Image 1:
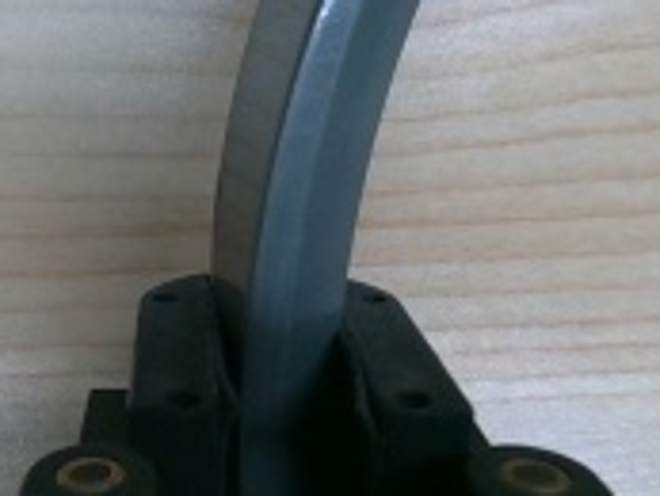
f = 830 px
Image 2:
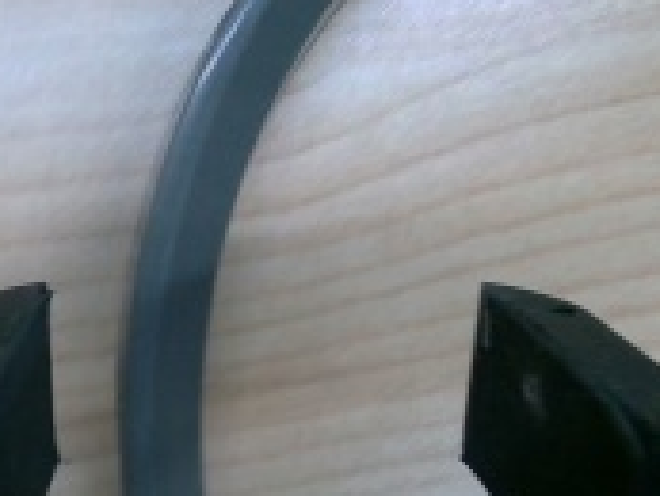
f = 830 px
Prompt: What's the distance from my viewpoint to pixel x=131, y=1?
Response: 14.2 cm

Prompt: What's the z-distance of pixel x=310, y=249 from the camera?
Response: 14.3 cm

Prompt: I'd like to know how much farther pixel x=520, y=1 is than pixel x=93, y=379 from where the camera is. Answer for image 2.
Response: 2.3 cm

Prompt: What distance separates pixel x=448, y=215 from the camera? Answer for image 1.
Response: 13.4 cm

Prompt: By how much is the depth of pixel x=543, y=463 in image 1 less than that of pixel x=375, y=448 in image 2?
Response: 6.2 cm

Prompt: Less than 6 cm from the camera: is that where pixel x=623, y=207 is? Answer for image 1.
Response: no

